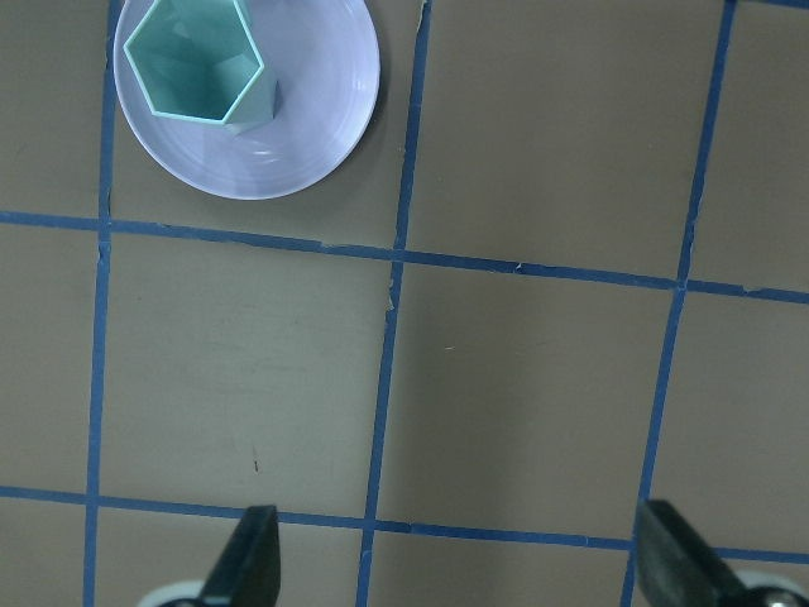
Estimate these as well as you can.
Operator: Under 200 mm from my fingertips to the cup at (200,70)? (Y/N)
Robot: N.
